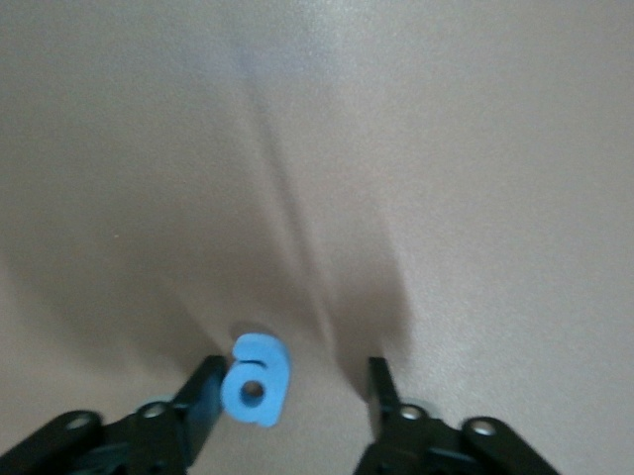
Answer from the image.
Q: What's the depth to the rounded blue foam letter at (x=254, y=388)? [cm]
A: 15.2
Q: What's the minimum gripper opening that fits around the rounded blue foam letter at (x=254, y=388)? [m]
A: 0.023
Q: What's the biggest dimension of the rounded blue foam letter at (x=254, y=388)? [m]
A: 0.034
